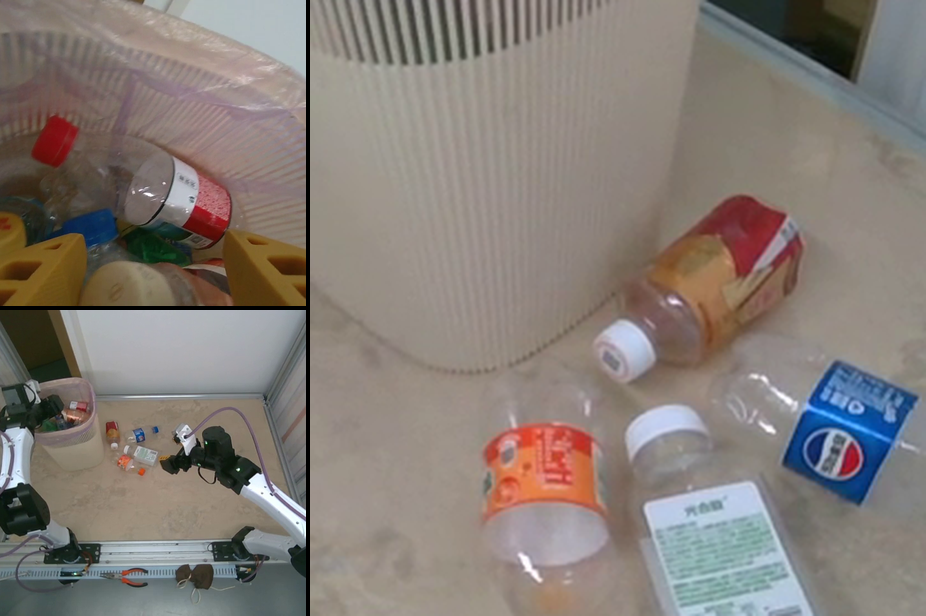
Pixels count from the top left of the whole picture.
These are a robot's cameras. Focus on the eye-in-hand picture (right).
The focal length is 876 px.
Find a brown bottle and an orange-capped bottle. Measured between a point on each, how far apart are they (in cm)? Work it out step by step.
Brown bottle: at (718, 280), depth ≈ 46.3 cm
Orange-capped bottle: at (546, 512), depth ≈ 37.3 cm
Gap across the image ≈ 14.3 cm
Depth gap = 46.3 - 37.3 = 9.0 cm
Total distance = √(gap across the image² + depth gap²) = √(14.3² + 9.0²) = 16.9 cm
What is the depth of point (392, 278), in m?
0.448
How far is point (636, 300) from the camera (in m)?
0.469
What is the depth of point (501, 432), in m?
0.403
